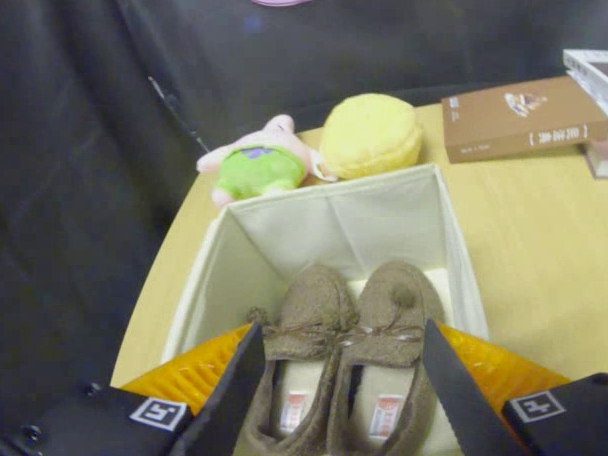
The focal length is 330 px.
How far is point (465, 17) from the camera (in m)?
0.597
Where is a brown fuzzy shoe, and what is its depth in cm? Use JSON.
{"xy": [382, 399], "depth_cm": 22.7}
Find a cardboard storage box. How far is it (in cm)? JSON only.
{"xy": [355, 224], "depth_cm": 29.2}
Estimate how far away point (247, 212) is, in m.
0.296
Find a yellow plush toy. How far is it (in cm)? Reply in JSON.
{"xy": [373, 134], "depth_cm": 44.8}
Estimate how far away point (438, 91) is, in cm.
75.7
